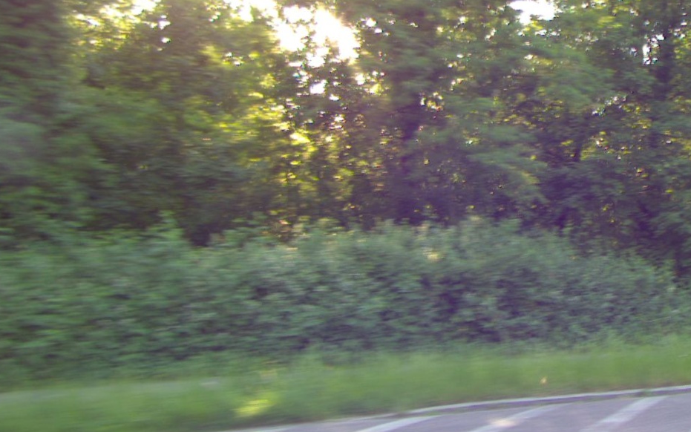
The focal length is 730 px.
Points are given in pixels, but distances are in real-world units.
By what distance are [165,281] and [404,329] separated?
4.30 metres

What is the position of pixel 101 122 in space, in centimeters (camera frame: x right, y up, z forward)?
(-480, 178, 1610)

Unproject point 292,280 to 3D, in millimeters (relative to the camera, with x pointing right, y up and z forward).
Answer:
(-899, -1121, 13561)

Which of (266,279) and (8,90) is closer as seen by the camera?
(266,279)

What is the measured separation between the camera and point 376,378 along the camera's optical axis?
938 cm

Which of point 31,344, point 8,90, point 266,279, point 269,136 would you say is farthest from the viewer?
point 269,136

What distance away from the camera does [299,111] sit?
23.2 metres

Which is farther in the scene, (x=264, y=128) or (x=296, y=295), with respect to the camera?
(x=264, y=128)

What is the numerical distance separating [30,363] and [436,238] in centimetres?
819

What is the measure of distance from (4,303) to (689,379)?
1027 centimetres

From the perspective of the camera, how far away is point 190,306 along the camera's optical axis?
41.5ft

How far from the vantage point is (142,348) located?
12034 mm

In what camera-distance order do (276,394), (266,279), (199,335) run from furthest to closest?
(266,279)
(199,335)
(276,394)

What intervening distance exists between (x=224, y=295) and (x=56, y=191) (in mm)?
4804

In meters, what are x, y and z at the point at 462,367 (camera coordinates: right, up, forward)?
(1.57, -1.95, 9.62)

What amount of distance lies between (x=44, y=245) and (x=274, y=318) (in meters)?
4.91

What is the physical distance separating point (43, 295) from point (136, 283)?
150cm

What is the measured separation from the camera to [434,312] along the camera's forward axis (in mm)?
14473

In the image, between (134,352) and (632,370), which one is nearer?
(632,370)

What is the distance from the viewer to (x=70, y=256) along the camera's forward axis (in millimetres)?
13918

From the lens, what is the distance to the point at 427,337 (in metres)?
13.8

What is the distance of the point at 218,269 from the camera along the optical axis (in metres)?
12.9

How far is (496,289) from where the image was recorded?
47.3 feet
